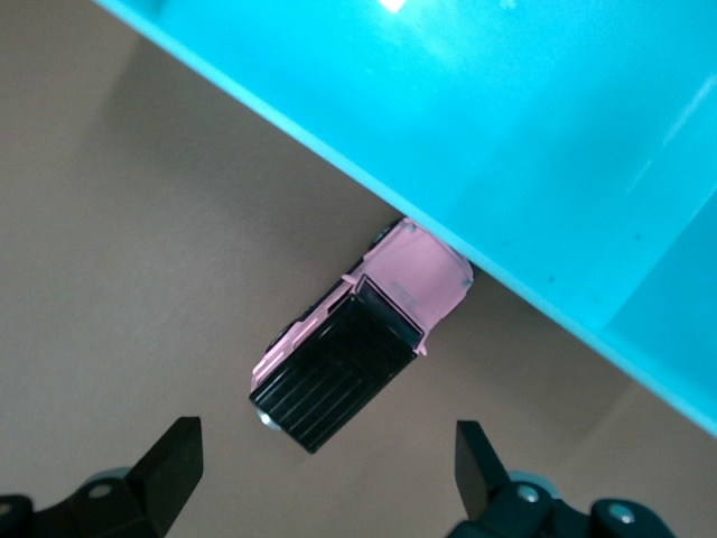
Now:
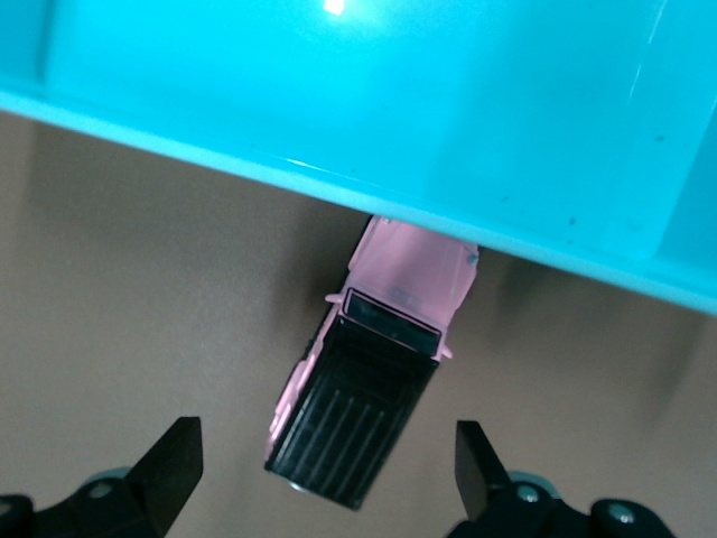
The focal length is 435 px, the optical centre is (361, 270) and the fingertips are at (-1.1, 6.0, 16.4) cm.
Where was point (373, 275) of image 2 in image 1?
[385, 269]
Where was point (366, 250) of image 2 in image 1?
[386, 248]
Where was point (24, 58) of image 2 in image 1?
out of view
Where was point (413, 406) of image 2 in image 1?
[386, 383]
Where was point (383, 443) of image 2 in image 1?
[353, 405]
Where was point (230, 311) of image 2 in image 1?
[249, 260]
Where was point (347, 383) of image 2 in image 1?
[340, 348]
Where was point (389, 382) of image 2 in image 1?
[373, 358]
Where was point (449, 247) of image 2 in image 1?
[452, 266]
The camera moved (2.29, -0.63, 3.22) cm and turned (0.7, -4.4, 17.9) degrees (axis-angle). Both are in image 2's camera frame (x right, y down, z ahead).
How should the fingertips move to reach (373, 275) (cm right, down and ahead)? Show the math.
Same point in image 1: (385, 269)
Lens distortion: small
Corrected for the turn = (385, 269) rotated by (-0.7, 4.4, -17.9) degrees = (418, 262)
Parallax in x = 418 - 373 = 45 px
Pixels from centre = 418 - 361 = 57 px
Depth = (focal length * move right - pixels from centre * move ahead) / parallax = (435 * 2.29 - 57 * 3.22) / 45 = (996.15 - 183.54) / 45 = 812.61 / 45 = 18.1 cm
Right of the camera = (x - centre x) * depth / focal length = (373 - 361) * 18.1 / 435 = 0.5 cm
Down from the camera = (y - centre y) * depth / focal length = (275 - 270) * 18.1 / 435 = 0.2 cm
From the fingertips = (right, down, depth) - fingertips = (0.5, 0.2, 18.1) - (-1.1, 6.0, 16.4) = (1.6, -5.8, 1.7) cm
Between the fingers? no
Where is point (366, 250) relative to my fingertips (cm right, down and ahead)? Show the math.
Same point in image 1: (386, 248)
Lens distortion: small
Corrected for the turn = (386, 248) rotated by (-0.7, 4.4, -17.9) degrees = (412, 241)
Parallax in x = 412 - 366 = 46 px
Pixels from centre = 412 - 361 = 51 px
Depth = (focal length * move right - pixels from centre * move ahead) / parallax = (435 * 2.29 - 51 * 3.22) / 46 = (996.15 - 164.22) / 46 = 831.93 / 46 = 18.1 cm
Right of the camera = (x - centre x) * depth / focal length = (366 - 361) * 18.1 / 435 = 0.2 cm
Down from the camera = (y - centre y) * depth / focal length = (250 - 270) * 18.1 / 435 = -0.8 cm
From the fingertips = (right, down, depth) - fingertips = (0.2, -0.8, 18.1) - (-1.1, 6.0, 16.4) = (1.3, -6.8, 1.7) cm
Between the fingers? no
